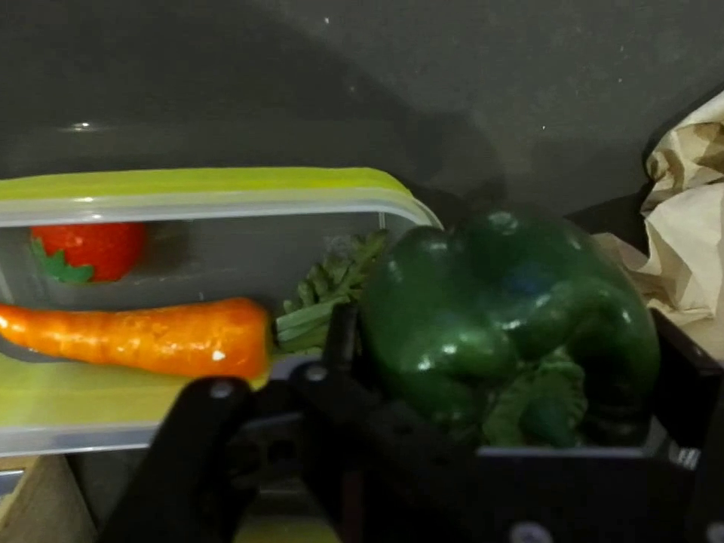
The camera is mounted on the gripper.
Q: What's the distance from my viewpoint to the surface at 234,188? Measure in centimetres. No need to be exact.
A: 21 centimeters
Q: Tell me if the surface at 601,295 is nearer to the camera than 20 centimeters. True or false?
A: True
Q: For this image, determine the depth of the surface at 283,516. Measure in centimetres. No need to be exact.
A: 33 centimeters
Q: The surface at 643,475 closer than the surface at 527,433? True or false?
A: True
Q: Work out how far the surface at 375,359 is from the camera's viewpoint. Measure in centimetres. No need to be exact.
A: 13 centimeters
